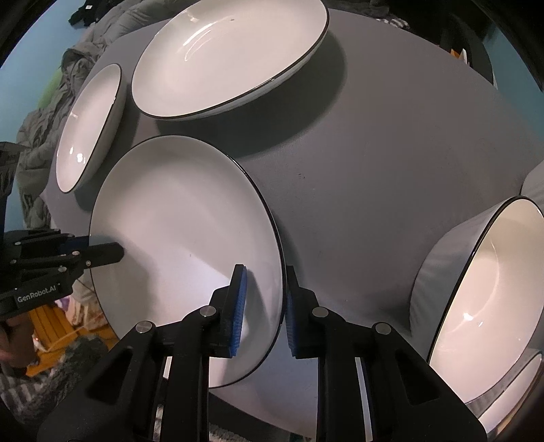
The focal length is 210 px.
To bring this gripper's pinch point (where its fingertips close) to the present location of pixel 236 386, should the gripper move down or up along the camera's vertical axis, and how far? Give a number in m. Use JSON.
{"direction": "down", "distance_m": 0.107}

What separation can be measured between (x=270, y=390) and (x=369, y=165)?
0.598ft

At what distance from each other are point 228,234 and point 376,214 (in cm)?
9.2

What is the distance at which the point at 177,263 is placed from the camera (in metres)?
0.15

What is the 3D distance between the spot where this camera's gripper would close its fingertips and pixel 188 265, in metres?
0.06

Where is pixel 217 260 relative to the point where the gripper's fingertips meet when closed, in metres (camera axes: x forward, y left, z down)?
(0.007, 0.030, -0.010)

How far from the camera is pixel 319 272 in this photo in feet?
0.41

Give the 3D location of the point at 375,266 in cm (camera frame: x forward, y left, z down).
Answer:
(11.4, -7.0, 2.8)

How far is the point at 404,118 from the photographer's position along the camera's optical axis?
10.9 centimetres

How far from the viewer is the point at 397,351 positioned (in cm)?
5.0

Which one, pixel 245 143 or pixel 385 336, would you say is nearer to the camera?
pixel 385 336

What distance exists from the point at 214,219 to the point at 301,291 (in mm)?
69

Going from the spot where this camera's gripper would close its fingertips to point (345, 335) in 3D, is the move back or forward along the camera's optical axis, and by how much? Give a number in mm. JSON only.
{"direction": "back", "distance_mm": 71}

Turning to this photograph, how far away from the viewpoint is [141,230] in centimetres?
15.6

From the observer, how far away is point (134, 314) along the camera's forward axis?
0.15m

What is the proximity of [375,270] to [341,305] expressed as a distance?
0.03 m

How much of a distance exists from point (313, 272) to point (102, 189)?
172mm

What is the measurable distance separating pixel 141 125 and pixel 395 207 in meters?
0.24

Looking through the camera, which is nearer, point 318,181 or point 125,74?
point 318,181

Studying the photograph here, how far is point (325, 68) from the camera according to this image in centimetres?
12.6

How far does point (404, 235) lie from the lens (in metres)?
0.11

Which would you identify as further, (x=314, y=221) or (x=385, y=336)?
(x=314, y=221)

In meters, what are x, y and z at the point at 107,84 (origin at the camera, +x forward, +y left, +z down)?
(0.217, 0.247, -0.219)

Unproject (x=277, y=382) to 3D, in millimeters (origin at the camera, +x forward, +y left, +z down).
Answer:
(128, -13, 126)

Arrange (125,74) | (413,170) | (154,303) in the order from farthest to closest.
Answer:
(125,74)
(154,303)
(413,170)

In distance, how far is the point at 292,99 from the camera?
134 mm

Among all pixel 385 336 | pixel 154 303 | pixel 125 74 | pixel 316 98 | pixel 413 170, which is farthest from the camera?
pixel 125 74
